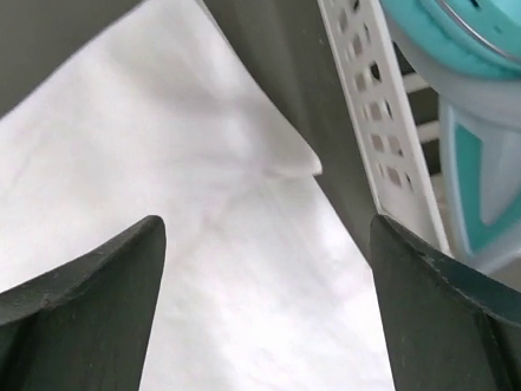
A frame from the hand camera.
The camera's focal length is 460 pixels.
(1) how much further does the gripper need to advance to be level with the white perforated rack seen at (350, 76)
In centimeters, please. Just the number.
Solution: 7
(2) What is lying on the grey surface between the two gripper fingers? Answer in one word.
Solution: Cloth
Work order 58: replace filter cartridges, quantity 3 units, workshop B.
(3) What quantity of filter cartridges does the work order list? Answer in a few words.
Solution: 3 units
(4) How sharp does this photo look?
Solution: Soft and slightly blurry
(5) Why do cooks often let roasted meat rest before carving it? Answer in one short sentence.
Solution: Resting helps the meat keep its juices when it is cut.
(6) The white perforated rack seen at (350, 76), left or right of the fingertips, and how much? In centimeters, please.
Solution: 3 to the right
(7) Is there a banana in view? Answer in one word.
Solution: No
